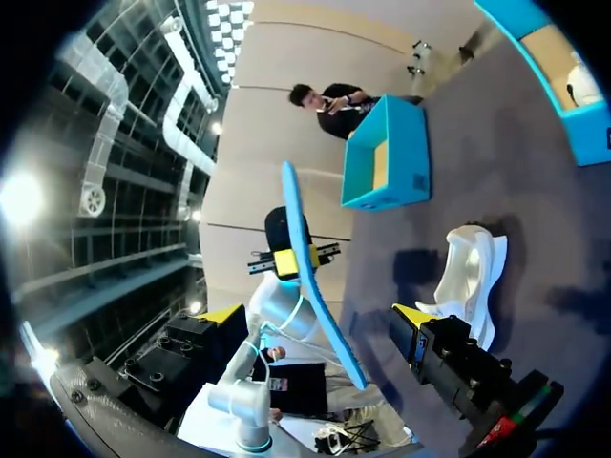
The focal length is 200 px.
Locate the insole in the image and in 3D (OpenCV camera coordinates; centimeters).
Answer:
(305, 263), at (-1.1, 2.5, 17.2)

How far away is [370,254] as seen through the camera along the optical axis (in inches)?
31.81

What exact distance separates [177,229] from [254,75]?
5.48 m

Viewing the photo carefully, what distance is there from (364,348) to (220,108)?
6.55 meters

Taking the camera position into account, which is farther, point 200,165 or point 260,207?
point 200,165

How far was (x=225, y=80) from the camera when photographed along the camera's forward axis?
402.0 cm

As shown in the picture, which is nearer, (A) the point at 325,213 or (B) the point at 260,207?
(B) the point at 260,207

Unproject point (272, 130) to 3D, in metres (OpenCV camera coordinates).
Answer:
(-0.454, -1.018, 1.737)

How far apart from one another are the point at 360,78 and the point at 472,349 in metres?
2.29

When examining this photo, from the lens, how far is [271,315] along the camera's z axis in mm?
418

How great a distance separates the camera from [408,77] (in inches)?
62.63

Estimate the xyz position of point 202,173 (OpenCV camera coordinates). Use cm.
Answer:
(-356.9, -188.9, 523.5)

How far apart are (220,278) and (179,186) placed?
4.49 m

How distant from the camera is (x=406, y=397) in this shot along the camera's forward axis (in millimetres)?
391

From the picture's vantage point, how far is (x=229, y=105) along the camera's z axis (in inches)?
61.05

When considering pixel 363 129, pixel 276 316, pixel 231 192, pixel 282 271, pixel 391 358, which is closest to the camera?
pixel 282 271

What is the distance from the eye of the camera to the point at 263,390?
0.41 meters

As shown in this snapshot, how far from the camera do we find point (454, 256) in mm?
294
